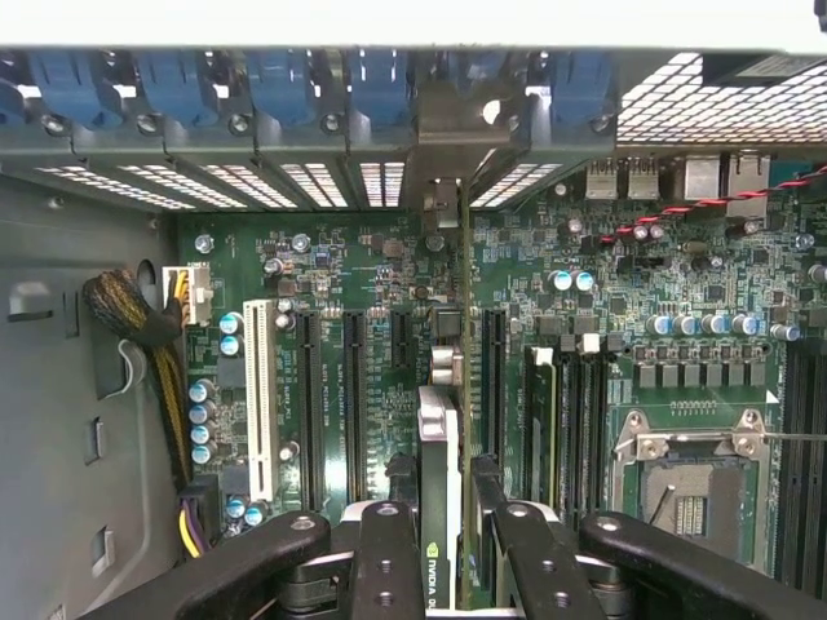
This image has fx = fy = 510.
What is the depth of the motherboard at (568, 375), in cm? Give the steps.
True size ~ 27.9 cm
Edge pixels: (187, 360), (794, 384)
Apparent size = sqrt((794 - 187)**2 + (384 - 360)**2) = 607 px
Depth = focal length * true size / apparent size = 510 * 27.9 / 607 = 23.4 cm
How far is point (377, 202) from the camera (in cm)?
19.6
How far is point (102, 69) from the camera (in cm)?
10.1
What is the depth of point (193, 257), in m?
0.221
